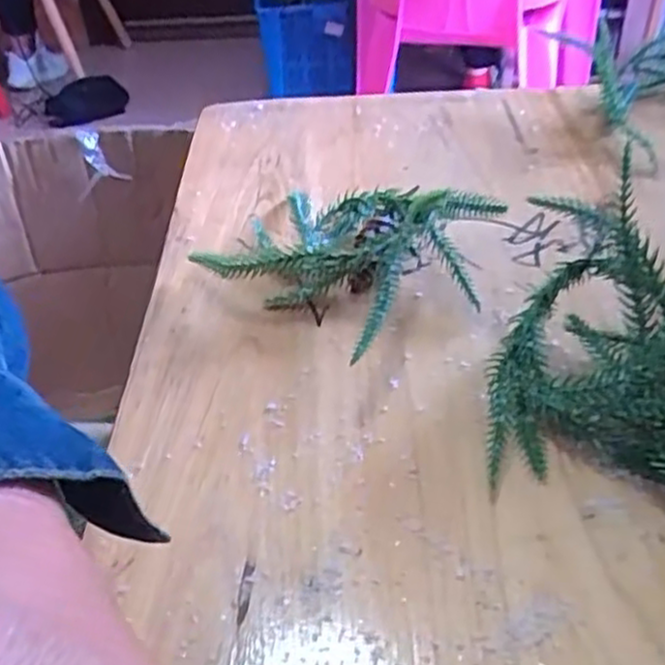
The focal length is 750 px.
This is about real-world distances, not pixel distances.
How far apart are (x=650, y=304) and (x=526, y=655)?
12.7 cm

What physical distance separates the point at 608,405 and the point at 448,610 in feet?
0.302

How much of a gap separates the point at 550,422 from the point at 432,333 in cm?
7.1

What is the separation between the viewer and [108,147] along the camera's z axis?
1.062m

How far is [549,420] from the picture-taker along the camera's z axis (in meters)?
0.281

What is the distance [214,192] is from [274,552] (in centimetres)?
23.7

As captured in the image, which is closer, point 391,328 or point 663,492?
point 663,492

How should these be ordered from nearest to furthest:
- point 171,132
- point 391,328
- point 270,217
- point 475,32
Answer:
point 391,328
point 270,217
point 171,132
point 475,32

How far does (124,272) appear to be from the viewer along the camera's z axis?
116.9cm

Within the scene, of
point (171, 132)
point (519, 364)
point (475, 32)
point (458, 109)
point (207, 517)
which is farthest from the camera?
point (475, 32)

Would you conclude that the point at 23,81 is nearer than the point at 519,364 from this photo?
No

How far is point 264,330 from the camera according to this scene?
0.339 m

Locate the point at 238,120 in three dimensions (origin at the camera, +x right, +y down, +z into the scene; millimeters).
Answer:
(-64, -143, 512)

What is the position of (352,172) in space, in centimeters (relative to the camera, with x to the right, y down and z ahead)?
(1.2, -9.4, 44.8)

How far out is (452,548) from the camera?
0.816 feet

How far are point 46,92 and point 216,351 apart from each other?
233.5 centimetres

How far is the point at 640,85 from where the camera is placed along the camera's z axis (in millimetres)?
493

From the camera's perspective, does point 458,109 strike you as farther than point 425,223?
Yes

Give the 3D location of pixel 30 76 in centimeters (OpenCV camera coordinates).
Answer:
(-96.5, -81.6, 240.7)

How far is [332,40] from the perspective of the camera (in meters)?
2.249

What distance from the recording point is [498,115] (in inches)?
19.02

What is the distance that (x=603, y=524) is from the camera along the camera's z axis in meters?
0.253

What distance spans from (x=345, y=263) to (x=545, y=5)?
1419 mm
